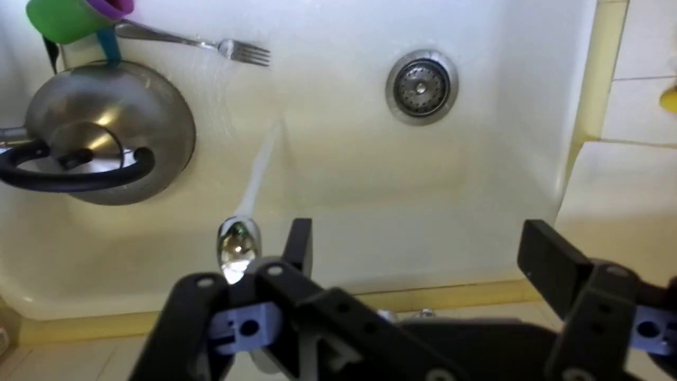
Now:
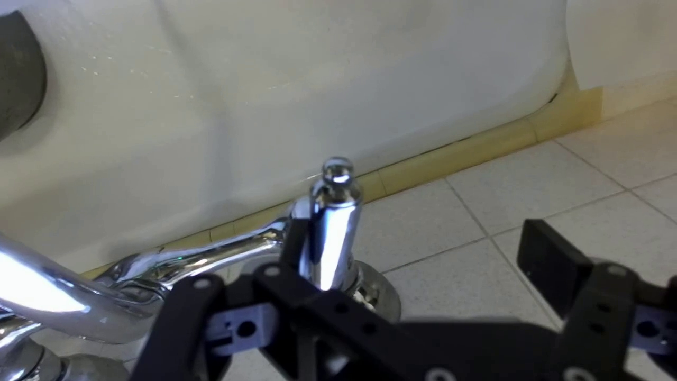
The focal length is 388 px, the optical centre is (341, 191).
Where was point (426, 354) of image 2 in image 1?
on the gripper
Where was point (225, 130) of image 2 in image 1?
hidden
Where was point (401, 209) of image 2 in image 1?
hidden
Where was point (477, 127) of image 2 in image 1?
[483, 278]
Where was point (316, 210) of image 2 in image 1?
moved
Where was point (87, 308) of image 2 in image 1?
hidden
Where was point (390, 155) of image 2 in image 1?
[419, 281]
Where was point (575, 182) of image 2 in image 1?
hidden
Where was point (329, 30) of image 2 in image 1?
[391, 177]
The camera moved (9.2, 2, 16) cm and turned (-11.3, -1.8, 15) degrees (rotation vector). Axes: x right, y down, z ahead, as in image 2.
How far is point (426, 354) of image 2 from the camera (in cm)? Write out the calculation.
In image 1: it moves with the camera, so can't triangulate
Depth ~ 7.4 cm
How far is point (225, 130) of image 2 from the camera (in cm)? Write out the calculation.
In image 1: hidden, so can't triangulate
Depth ~ 47.0 cm
